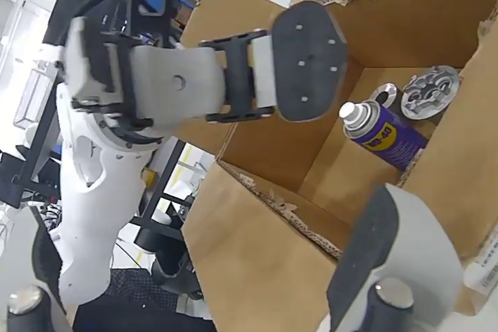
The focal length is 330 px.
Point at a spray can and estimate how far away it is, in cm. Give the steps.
Position in the image: (369, 125)
Opposite edges: (367, 148), (391, 115)
Size in the image = √((391 − 367)² + (148 − 115)²) = 41 px
Real size ≈ 4.0 cm
Depth = focal length × real size ÷ size in the image = 330 × 4.0 ÷ 41 = 32.2 cm
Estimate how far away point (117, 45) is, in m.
0.170
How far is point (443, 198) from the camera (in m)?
0.188
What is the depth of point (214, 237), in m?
0.384
